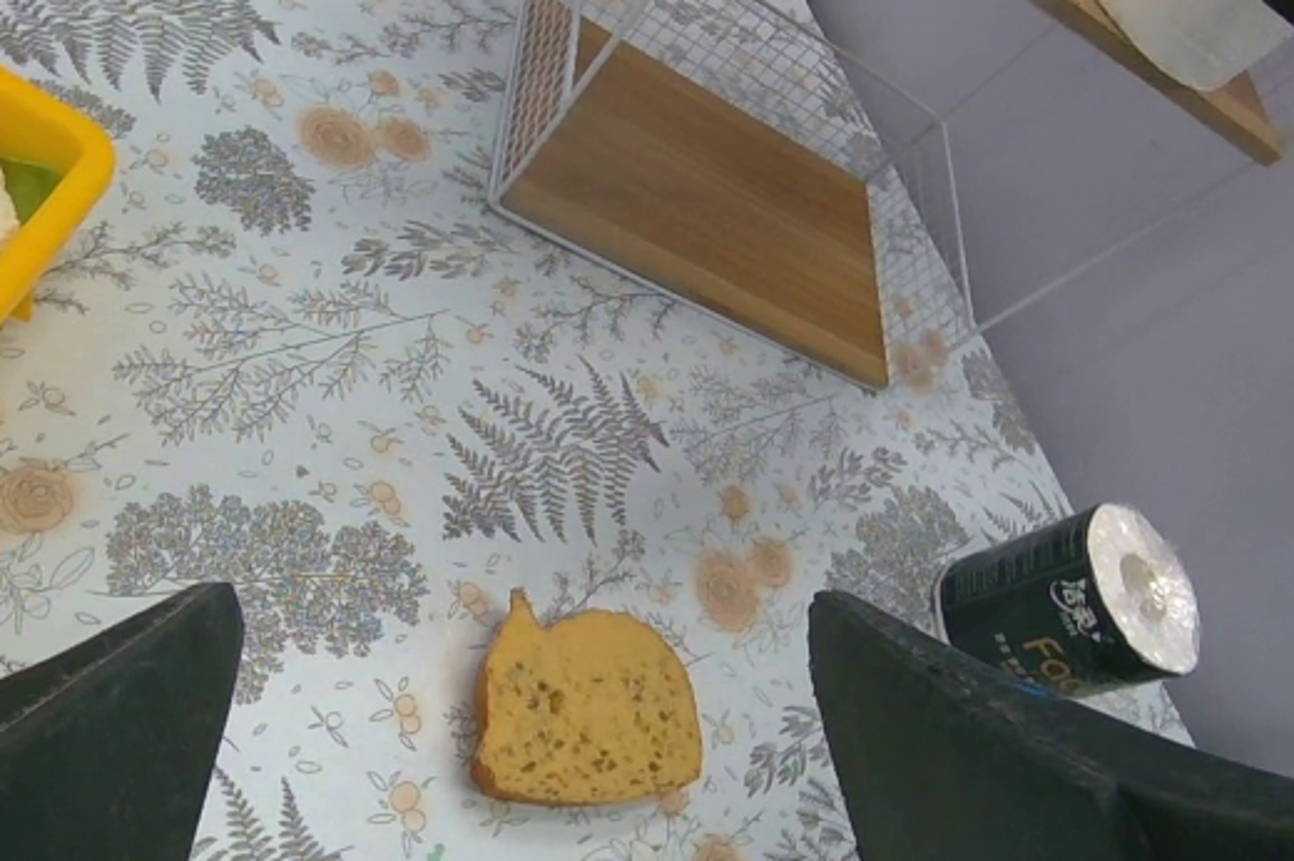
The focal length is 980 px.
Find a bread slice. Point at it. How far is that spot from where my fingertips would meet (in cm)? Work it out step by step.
Where the fingertips would meet: at (521, 610), depth ~ 14.9 cm
Bread slice: at (586, 695), depth ~ 41.9 cm
Forward = object depth - fingertip depth = 41.9 - 14.9 = 27.0 cm
Right of the fingertips ~ 2.5 cm
Down from the fingertips ~ 6.9 cm
Distance = sqrt(forward**2 + right**2 + down**2) = sqrt(27.0**2 + 2.5**2 + 6.9**2) = 28.0 cm
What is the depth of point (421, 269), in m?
0.500
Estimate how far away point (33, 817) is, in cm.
8.9
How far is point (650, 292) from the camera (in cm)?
58.1
